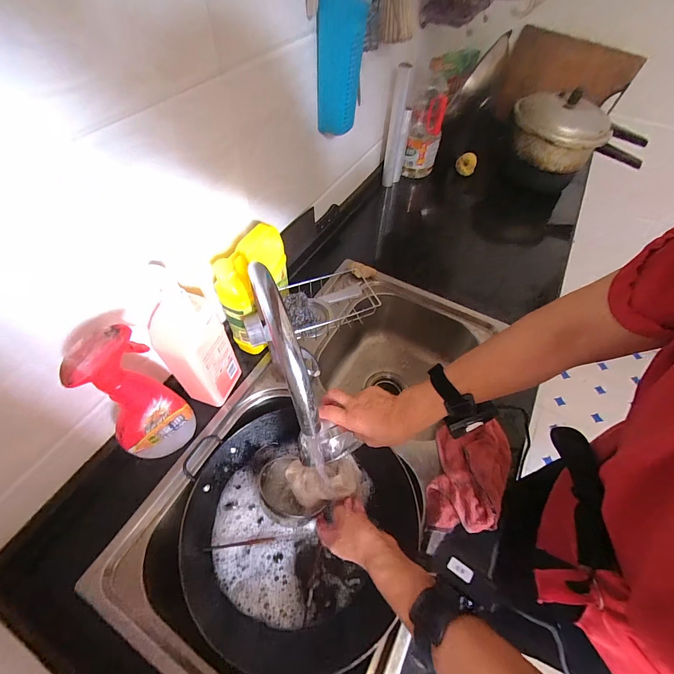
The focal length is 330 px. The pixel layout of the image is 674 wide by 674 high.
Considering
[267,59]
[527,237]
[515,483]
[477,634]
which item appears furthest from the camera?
[527,237]

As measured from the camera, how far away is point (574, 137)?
79.5 cm

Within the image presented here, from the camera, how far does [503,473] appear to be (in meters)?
0.539

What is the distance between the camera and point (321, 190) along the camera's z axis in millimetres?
739

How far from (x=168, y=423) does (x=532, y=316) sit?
50.6 cm

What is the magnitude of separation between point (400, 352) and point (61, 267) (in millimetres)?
674

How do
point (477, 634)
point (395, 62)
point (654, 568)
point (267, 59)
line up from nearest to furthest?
point (654, 568)
point (477, 634)
point (267, 59)
point (395, 62)

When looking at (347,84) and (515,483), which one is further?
(515,483)

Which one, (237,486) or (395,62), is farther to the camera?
(395,62)

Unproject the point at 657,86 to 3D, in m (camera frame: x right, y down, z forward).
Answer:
(0.813, -0.637, 0.842)

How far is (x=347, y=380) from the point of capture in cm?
80.8

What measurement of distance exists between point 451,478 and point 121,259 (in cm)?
57.1

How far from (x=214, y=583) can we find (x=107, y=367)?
35.0 centimetres

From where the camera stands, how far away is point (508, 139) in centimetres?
107.7

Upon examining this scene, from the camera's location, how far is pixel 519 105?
0.829 metres

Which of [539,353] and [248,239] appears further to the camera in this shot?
[248,239]

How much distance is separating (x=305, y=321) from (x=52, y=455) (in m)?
0.390

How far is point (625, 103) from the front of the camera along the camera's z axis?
2.859ft

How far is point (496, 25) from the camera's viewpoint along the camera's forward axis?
81.6 centimetres

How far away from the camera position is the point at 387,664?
1.344 feet

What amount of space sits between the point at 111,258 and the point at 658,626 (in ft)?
2.095

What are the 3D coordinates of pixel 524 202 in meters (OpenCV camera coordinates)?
(0.584, -0.419, 1.034)

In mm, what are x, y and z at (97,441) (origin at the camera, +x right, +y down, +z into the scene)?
(-357, 156, 494)
